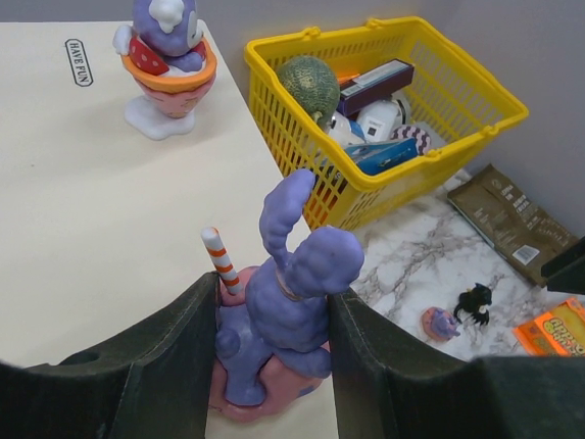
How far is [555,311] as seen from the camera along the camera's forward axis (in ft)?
2.467

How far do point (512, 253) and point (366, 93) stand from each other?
1.498 feet

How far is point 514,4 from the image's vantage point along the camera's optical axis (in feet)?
2.734

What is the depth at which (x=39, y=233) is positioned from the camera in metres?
0.178

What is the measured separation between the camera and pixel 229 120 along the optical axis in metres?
0.245

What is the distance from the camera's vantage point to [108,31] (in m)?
0.265

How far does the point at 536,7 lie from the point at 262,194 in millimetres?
874

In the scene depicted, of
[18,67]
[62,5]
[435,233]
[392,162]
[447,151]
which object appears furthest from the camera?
[435,233]

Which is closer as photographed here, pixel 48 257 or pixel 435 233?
pixel 48 257

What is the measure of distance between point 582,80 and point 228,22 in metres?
0.693

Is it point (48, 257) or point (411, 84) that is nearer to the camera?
point (48, 257)

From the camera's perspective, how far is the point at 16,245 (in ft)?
0.566

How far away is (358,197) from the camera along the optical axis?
585 mm

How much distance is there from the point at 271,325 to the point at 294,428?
0.211ft

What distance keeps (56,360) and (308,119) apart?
47.8 cm

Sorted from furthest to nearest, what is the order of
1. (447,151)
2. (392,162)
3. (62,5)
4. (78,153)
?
(447,151)
(392,162)
(62,5)
(78,153)

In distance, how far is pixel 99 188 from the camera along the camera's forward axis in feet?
0.655

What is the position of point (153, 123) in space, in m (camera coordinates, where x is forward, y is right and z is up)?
(0.225, -0.078, 0.054)

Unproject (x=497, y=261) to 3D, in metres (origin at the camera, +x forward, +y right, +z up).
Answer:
(0.846, 0.437, -0.090)

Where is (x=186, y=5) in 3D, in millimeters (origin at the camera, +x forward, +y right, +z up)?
(177, -47, 94)

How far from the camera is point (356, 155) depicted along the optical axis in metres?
0.614

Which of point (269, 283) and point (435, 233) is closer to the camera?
point (269, 283)

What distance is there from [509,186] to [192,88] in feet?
3.014
